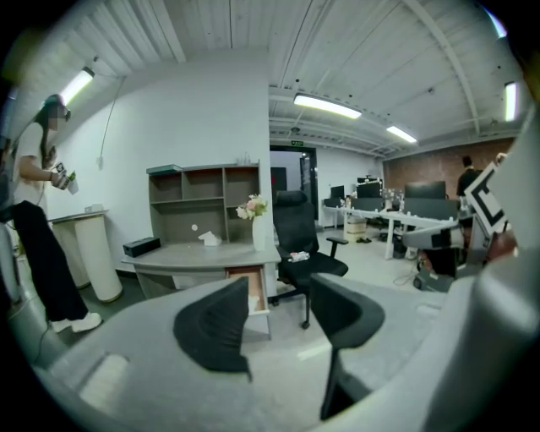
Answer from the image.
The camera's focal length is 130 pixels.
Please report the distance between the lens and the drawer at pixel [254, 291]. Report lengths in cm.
62 cm
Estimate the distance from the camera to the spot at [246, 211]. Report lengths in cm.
68 cm
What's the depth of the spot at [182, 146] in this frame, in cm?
86 cm
